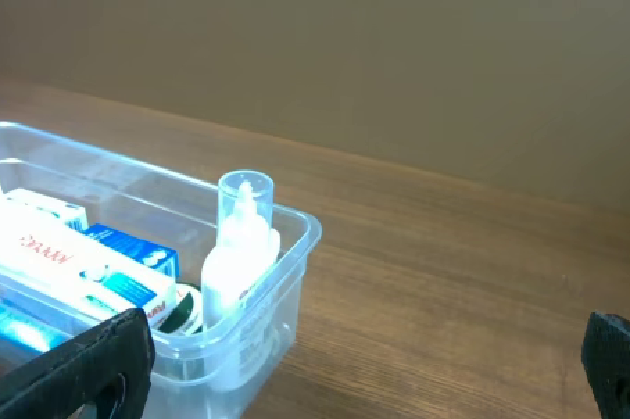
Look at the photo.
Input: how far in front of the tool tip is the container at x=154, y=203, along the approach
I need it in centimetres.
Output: About 23.8 centimetres, forward only.
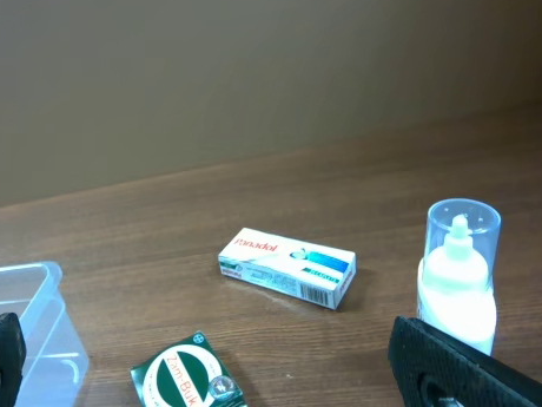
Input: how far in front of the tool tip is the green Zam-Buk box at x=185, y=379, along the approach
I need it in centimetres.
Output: About 11.3 centimetres, forward only.
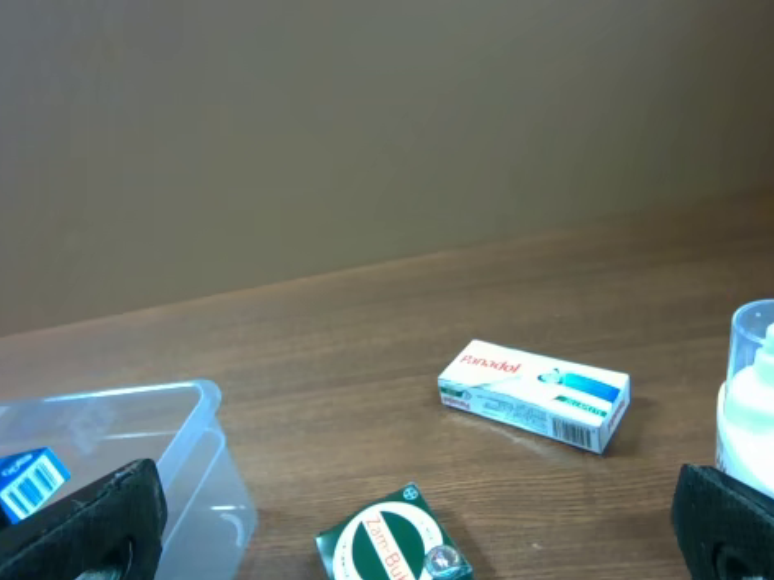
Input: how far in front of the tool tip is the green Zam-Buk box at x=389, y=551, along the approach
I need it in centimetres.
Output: About 11.2 centimetres, forward only.
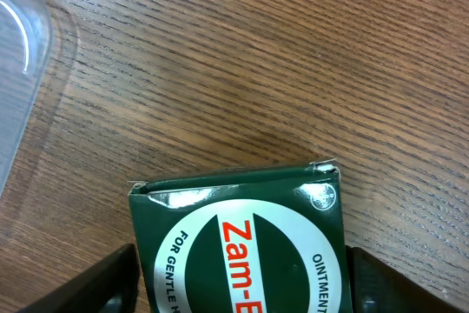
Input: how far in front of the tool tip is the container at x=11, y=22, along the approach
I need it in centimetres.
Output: About 4.3 centimetres, forward only.
